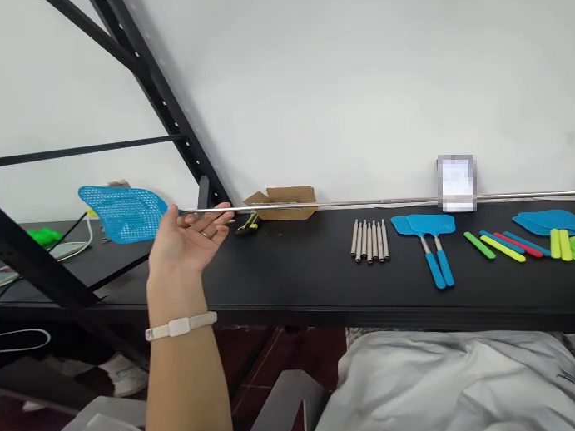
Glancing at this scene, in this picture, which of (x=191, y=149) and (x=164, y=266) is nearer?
(x=164, y=266)

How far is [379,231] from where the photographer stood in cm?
53.3

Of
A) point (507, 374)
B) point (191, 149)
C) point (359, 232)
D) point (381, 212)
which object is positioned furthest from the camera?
point (191, 149)

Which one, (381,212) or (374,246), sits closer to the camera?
(374,246)

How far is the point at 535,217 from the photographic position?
408 millimetres

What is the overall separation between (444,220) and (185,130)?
26.24 inches

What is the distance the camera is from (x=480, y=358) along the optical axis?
33.6 centimetres

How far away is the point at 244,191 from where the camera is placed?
82.0cm

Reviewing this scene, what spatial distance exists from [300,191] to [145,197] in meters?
0.401

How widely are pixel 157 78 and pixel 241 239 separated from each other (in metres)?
0.485

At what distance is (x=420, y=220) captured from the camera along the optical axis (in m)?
0.525

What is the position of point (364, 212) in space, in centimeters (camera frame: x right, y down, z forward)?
(18.8, -1.0, 64.1)

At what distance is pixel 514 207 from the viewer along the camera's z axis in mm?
487

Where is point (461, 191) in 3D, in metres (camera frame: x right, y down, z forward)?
(0.378, -0.070, 0.502)

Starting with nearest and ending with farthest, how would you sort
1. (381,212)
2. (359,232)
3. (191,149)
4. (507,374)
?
(507,374)
(359,232)
(381,212)
(191,149)

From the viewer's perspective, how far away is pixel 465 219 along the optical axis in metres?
0.489

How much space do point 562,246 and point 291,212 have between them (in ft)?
1.882

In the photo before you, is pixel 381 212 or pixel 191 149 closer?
pixel 381 212

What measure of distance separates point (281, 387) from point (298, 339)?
81.1cm

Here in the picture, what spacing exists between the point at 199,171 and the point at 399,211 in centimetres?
53.7

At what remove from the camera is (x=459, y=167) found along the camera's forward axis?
49.5 centimetres

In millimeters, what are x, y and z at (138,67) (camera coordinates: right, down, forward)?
(-280, -400, 655)

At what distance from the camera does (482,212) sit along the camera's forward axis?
502 mm
